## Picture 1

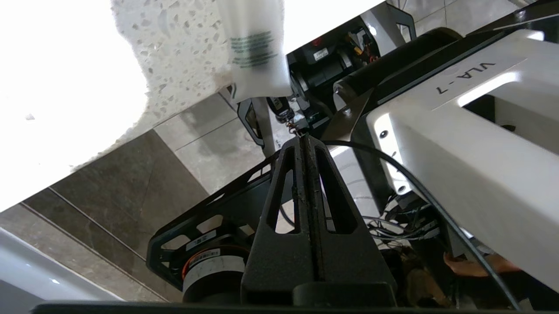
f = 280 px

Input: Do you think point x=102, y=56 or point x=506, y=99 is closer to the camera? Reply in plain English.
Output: The closer one is point x=102, y=56.
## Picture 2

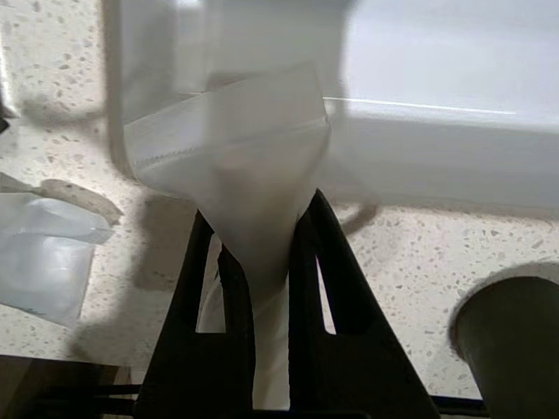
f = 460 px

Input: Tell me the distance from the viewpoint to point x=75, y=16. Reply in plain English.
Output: The camera is 7.1 inches from point x=75, y=16.
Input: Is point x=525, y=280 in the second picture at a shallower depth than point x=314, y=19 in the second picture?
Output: no
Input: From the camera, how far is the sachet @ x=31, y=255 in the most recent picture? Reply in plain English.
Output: Close to 8.3 inches.
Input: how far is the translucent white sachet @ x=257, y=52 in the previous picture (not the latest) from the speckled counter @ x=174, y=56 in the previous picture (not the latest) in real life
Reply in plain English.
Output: About 2.0 inches.
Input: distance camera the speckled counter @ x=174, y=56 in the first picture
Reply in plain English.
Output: The speckled counter @ x=174, y=56 in the first picture sits about 6.6 inches away.
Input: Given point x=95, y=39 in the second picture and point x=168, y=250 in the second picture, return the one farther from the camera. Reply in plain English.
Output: The more distant is point x=168, y=250 in the second picture.
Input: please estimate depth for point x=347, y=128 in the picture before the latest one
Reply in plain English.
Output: 12.5 inches or so.
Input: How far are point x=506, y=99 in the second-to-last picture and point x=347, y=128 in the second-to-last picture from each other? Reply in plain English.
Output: roughly 6.3 inches
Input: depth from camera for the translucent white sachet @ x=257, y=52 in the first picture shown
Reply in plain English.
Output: The camera is 6.3 inches from the translucent white sachet @ x=257, y=52 in the first picture shown.
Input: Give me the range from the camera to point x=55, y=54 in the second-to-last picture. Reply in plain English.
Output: Estimated at 6.0 inches.
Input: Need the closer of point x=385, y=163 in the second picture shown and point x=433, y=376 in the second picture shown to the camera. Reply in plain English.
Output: Point x=385, y=163 in the second picture shown is the nearer one.
